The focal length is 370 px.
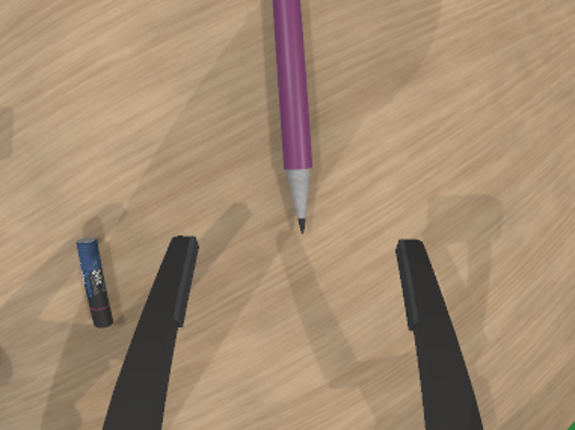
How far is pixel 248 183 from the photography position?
174 millimetres

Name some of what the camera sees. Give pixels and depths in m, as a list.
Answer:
- battery (94, 282): 0.158 m
- marker (292, 74): 0.155 m

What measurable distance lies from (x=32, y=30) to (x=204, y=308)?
0.16m

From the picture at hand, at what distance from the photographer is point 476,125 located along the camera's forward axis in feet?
0.64

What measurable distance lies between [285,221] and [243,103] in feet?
0.20

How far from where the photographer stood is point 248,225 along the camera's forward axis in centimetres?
17.8

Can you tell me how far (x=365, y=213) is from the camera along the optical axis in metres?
0.19

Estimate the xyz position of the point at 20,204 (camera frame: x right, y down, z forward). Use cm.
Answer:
(-13.2, -0.1, 15.2)

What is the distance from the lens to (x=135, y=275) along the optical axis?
0.562 feet

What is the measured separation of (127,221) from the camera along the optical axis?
6.52 inches

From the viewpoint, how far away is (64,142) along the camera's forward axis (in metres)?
0.15

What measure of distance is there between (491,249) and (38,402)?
0.30m

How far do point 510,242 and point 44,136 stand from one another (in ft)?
0.92

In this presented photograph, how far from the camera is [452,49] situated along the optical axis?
0.18 m

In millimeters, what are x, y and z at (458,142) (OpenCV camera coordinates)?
(98, -39, 195)
